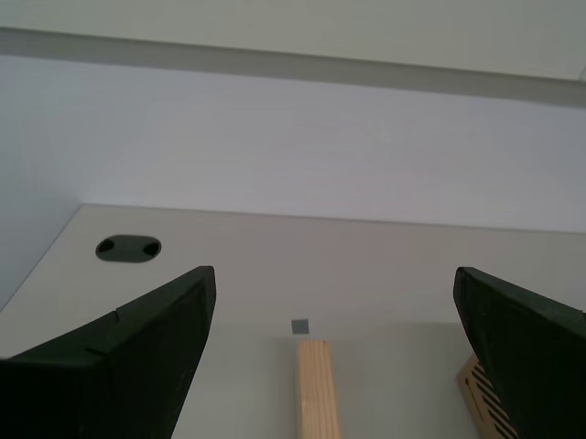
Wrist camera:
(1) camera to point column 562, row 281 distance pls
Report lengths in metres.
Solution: About 0.580 metres
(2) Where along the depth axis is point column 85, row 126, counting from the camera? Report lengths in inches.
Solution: About 20.5 inches
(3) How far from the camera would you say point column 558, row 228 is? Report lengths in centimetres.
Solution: About 67.3 centimetres
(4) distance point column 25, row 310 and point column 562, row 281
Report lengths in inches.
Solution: About 31.5 inches
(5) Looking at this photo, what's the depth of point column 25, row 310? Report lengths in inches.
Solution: About 18.6 inches
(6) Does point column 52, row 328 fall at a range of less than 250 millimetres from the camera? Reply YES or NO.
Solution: NO
